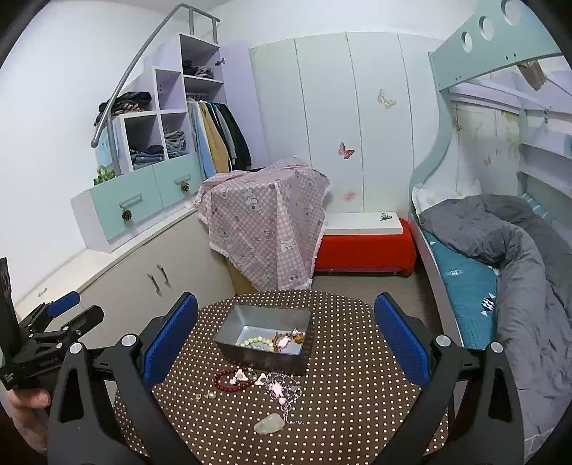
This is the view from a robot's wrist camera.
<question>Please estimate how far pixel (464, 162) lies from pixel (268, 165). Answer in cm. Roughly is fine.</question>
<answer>It comes to 157 centimeters.</answer>
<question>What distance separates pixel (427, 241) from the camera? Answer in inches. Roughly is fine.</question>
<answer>Its depth is about 44 inches.</answer>
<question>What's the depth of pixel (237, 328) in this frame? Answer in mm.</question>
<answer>The camera is 385 millimeters from pixel (237, 328).</answer>
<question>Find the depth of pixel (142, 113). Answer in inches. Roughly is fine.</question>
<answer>32 inches.</answer>
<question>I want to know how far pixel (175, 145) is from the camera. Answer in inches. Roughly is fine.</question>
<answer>44 inches from the camera.</answer>
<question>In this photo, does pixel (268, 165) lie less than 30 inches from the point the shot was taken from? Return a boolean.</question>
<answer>false</answer>
